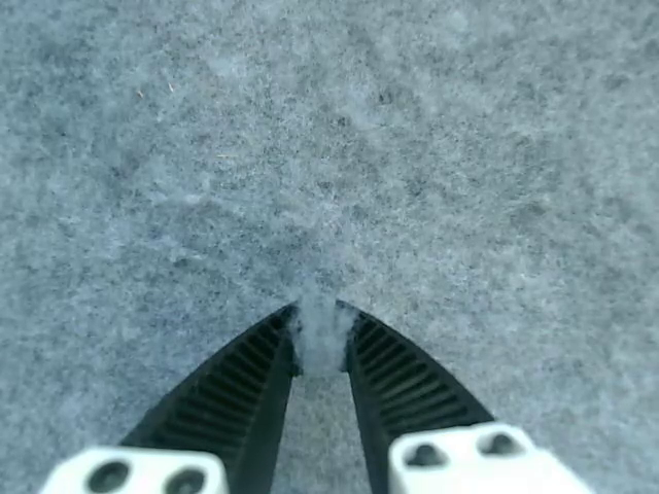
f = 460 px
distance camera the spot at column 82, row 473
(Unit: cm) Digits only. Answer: 6.8
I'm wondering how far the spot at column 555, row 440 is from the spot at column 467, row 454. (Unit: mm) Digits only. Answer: 72
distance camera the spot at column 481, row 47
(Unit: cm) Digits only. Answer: 13.1
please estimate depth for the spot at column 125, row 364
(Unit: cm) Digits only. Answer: 13.5
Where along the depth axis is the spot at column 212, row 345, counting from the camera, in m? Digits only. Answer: 0.133
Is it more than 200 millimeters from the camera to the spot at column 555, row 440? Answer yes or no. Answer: No.
